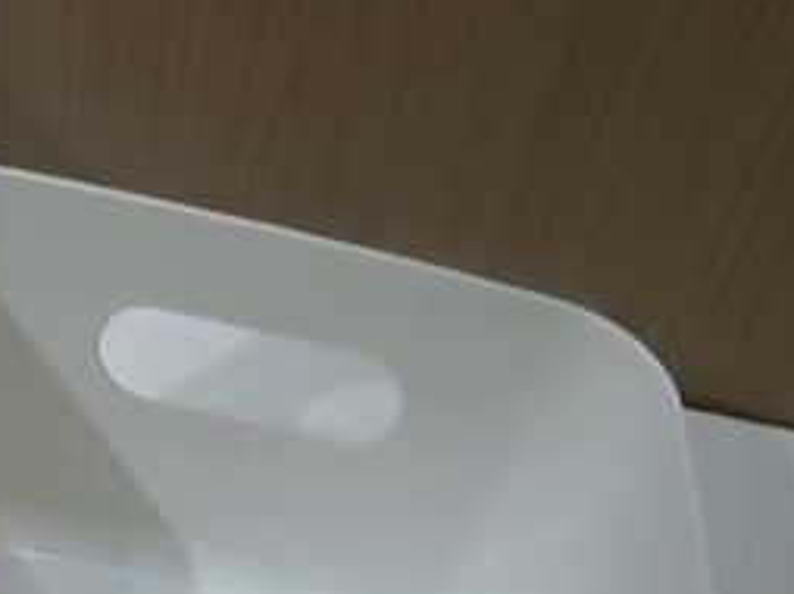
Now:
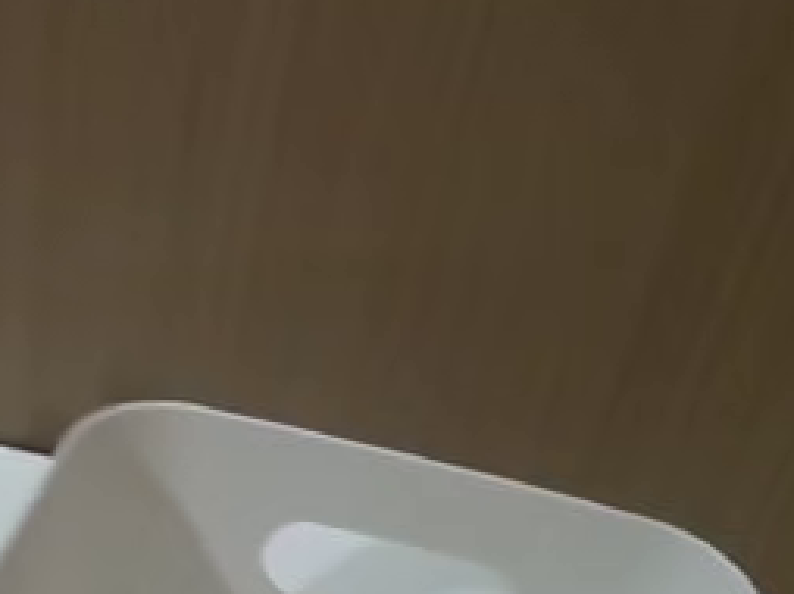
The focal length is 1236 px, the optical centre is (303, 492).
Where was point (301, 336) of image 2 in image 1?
[166, 89]
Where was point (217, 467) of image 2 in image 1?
[38, 244]
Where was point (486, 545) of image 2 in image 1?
[362, 334]
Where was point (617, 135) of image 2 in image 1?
out of view
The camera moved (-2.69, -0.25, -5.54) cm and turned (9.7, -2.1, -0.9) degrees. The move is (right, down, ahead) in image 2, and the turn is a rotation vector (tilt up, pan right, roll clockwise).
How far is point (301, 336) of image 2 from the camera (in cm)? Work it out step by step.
Same point in image 1: (166, 89)
Lens distortion: small
With the camera's turn undone = (166, 89) rotated by (-9.7, 2.1, 0.9) degrees = (221, 310)
Parallax in x = 221 − 301 = -80 px
Pixels from centre = 221 − 303 = -82 px
Depth = (focal length × move right − pixels from centre × move ahead) / parallax = (1236 × (-2.69) − (-82) × (-5.54)) / (-80) = (-3324.84 − 454.28) / (-80) = -3779.12 / (-80) = 47.2 cm
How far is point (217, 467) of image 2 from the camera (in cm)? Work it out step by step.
Same point in image 1: (38, 244)
Lens distortion: small
With the camera's turn undone = (38, 244) rotated by (-9.7, 2.1, 0.9) degrees = (92, 454)
Parallax in x = 92 − 217 = -125 px
Pixels from centre = 92 − 303 = -211 px
Depth = (focal length × move right − pixels from centre × move ahead) / parallax = (1236 × (-2.69) − (-211) × (-5.54)) / (-125) = (-3324.84 − 1168.94) / (-125) = -4493.78 / (-125) = 36.0 cm
